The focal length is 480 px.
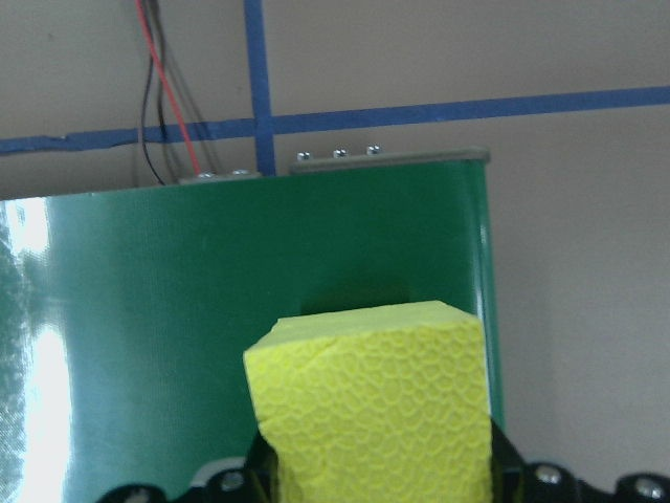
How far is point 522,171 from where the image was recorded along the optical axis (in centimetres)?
26.0

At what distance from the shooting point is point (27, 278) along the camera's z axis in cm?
19.3

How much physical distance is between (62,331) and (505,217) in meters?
0.22

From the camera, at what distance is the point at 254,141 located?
0.26 meters

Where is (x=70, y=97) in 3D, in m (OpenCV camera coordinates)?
(-0.145, -0.083, 0.261)

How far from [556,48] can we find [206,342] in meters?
0.23

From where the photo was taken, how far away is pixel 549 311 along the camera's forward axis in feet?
0.85

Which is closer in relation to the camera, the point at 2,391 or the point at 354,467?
the point at 354,467

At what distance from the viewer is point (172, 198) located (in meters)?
0.19

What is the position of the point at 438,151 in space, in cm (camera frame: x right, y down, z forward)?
(5.1, -5.1, 25.0)

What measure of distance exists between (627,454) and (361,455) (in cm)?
20.5

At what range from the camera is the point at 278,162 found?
0.26 meters

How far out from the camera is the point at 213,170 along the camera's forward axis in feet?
0.86

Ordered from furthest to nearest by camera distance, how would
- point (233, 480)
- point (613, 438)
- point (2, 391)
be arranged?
point (613, 438), point (2, 391), point (233, 480)

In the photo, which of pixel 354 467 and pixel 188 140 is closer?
pixel 354 467

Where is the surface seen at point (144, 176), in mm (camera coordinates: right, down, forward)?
(-105, -40, 261)

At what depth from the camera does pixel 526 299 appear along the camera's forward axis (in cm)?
25.9

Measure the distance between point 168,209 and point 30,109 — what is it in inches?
5.29

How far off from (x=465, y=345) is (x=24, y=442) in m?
0.18

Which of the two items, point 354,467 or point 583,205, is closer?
point 354,467

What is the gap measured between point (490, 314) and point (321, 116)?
5.40 inches

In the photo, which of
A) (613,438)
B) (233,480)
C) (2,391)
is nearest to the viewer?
(233,480)

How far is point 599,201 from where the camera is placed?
0.26 metres
